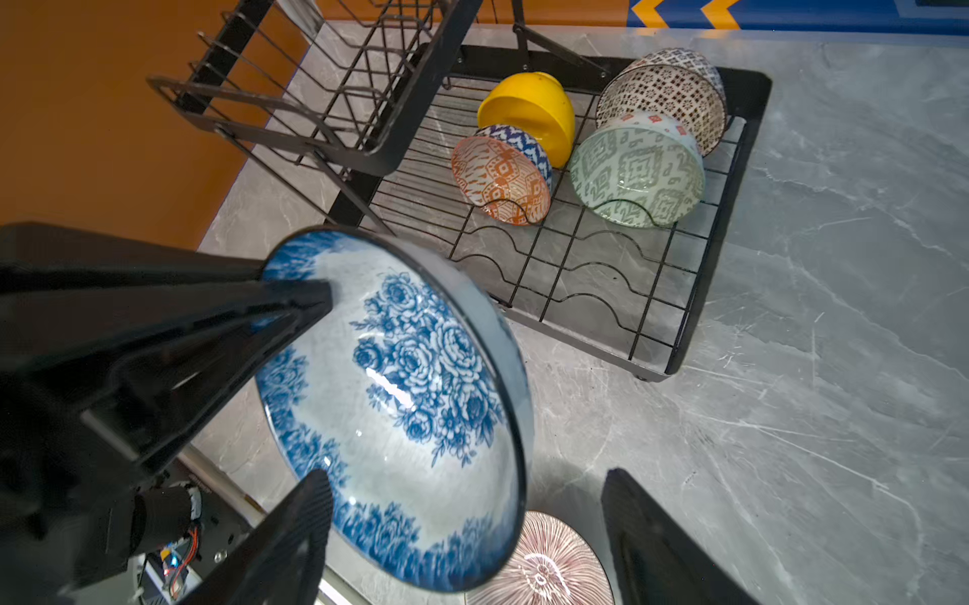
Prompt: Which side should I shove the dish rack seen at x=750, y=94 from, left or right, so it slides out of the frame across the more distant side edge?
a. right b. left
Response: a

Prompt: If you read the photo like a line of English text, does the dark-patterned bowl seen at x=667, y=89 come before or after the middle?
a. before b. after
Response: b

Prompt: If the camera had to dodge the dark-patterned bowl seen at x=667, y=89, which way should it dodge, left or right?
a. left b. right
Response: a

